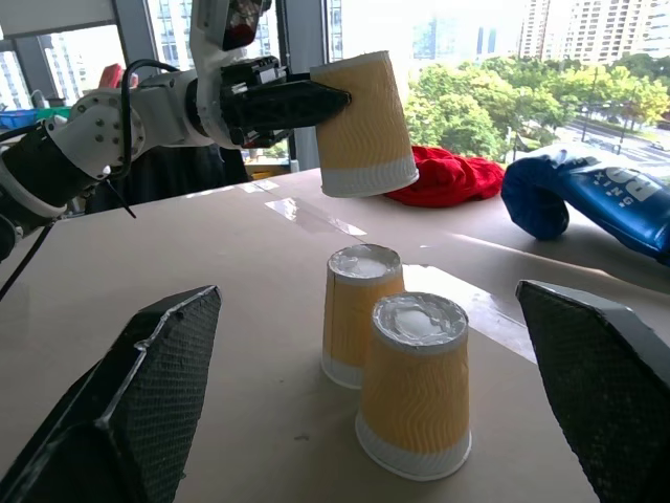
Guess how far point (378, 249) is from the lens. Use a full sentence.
The camera sees point (378, 249) at a depth of 29.7 centimetres.
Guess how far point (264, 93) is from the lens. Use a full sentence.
The camera sees point (264, 93) at a depth of 28.1 centimetres.
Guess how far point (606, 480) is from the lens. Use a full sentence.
The camera sees point (606, 480) at a depth of 6.9 centimetres.
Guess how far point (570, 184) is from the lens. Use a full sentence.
The camera sees point (570, 184) at a depth of 41.3 centimetres.
